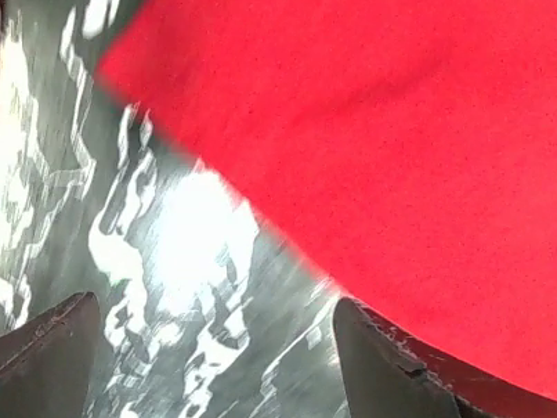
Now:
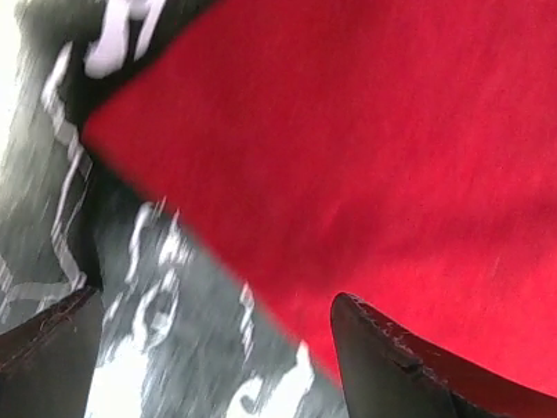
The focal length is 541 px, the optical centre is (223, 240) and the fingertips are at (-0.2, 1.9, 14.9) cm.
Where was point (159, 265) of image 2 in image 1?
[142, 150]
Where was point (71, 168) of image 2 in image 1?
[79, 91]
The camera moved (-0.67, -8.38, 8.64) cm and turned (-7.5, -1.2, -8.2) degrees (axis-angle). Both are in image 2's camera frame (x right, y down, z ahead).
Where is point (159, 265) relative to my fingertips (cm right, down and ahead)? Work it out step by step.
Same point in image 1: (142, 150)
Lens distortion: small
With the camera's turn undone = (142, 150) rotated by (7.5, 1.2, 8.2) degrees = (170, 65)
Parallax in y = 65 − 265 = -200 px
Pixels from centre = 65 − 240 = -175 px
Depth = (focal length × move down − pixels from centre × move ahead) / parallax = (541 × (-8.38) − (-175) × 8.64) / (-200) = (-4533.58 − (-1512)) / (-200) = -3021.58 / (-200) = 15.1 cm
Right of the camera = (x − centre x) × depth / focal length = (159 − 223) × 15.1 / 541 = -1.8 cm
Down from the camera = (y − centre y) × depth / focal length = (265 − 240) × 15.1 / 541 = 0.7 cm
From the fingertips = (right, down, depth) − fingertips = (-1.8, 0.7, 15.1) − (-0.2, 1.9, 14.9) = (-1.6, -1.2, 0.2) cm
Would closing now pinch that exact spot? maybe
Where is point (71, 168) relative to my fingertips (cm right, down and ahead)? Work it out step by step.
Same point in image 1: (79, 91)
Lens distortion: small
With the camera's turn undone = (79, 91) rotated by (7.5, 1.2, 8.2) degrees = (113, -7)
Parallax in y = -7 − 168 = -175 px
Pixels from centre = -7 − 240 = -247 px
Depth = (focal length × move down − pixels from centre × move ahead) / parallax = (541 × (-8.38) − (-247) × 8.64) / (-175) = (-4533.58 − (-2134.08)) / (-175) = -2399.5 / (-175) = 13.7 cm
Right of the camera = (x − centre x) × depth / focal length = (71 − 223) × 13.7 / 541 = -3.8 cm
Down from the camera = (y − centre y) × depth / focal length = (168 − 240) × 13.7 / 541 = -1.8 cm
From the fingertips = (right, down, depth) − fingertips = (-3.8, -1.8, 13.7) − (-0.2, 1.9, 14.9) = (-3.6, -3.7, -1.2) cm
Would closing now pinch that exact spot? no
